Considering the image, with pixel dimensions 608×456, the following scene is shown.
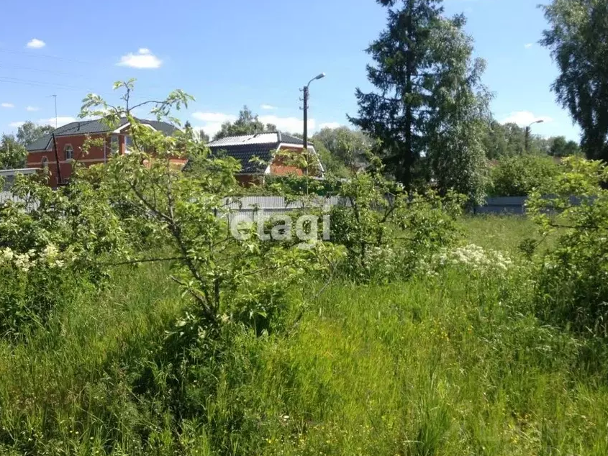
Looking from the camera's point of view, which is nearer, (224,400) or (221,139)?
(224,400)

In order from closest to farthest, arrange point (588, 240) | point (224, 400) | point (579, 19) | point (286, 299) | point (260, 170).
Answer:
point (224, 400), point (286, 299), point (588, 240), point (260, 170), point (579, 19)

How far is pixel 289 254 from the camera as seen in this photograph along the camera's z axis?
161 inches

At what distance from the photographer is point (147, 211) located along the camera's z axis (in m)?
3.93

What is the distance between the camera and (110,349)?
404cm

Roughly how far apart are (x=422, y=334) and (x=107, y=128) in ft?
10.2

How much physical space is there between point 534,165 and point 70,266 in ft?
111

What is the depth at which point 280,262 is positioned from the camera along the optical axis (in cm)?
401

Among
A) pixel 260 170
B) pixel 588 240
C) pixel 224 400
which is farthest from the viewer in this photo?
pixel 260 170

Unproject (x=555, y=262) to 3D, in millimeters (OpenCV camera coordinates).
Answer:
(2573, 357, 5608)

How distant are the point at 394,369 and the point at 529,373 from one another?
3.20 feet

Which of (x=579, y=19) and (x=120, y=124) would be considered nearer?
(x=120, y=124)

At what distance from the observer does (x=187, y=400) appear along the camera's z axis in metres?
3.41

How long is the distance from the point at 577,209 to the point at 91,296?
4.86 meters

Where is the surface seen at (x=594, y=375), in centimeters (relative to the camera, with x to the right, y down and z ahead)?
(213, 108, 402)

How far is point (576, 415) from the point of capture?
3.43m

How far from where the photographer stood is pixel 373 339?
15.1 ft

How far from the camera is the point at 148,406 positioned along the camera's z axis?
3.39 meters

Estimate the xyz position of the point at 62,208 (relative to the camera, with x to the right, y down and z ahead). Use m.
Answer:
(-3.03, -0.25, 6.58)

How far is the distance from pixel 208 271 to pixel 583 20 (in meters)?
28.7

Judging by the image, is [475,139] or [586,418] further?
[475,139]

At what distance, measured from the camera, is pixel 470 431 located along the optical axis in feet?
10.8

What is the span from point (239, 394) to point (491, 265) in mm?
4180
